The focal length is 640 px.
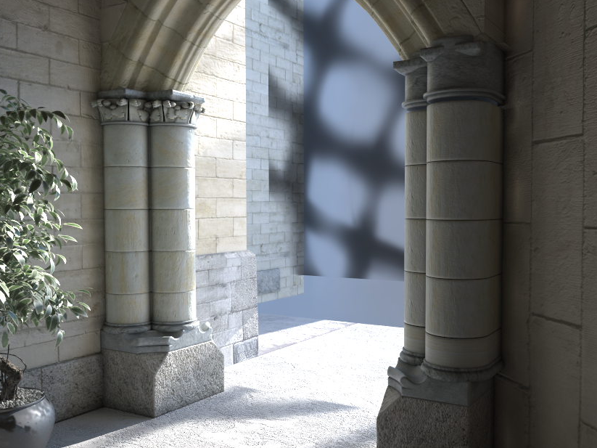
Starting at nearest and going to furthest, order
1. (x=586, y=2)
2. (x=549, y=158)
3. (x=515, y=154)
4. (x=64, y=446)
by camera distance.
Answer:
(x=586, y=2) < (x=549, y=158) < (x=515, y=154) < (x=64, y=446)

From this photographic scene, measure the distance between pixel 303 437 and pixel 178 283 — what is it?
3.60 ft

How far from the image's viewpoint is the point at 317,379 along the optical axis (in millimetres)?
4117

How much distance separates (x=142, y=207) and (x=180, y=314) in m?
0.62

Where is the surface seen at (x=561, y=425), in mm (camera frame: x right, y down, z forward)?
(966, 742, 2318)

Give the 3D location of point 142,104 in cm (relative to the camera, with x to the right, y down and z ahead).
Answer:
(-85, -65, 354)

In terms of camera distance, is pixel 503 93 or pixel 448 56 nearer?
pixel 448 56

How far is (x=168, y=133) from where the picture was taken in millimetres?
3540

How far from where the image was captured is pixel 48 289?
2.56 meters

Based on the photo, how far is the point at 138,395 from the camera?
3.44 m

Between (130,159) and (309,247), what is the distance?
194 centimetres

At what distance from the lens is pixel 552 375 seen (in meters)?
2.37

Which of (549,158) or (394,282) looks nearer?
(549,158)

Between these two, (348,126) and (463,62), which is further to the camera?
(348,126)

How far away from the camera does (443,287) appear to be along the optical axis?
2517 millimetres

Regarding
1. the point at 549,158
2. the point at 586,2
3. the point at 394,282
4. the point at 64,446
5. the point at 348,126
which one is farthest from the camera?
the point at 394,282

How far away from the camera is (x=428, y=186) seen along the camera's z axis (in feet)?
8.49

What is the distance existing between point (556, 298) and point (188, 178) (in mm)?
2075

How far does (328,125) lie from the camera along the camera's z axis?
496cm

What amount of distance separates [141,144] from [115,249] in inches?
22.9

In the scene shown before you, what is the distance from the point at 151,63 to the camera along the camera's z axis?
3528 mm

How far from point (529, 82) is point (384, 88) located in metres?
2.25

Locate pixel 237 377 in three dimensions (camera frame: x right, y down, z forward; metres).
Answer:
(-0.40, 1.00, 4.19)
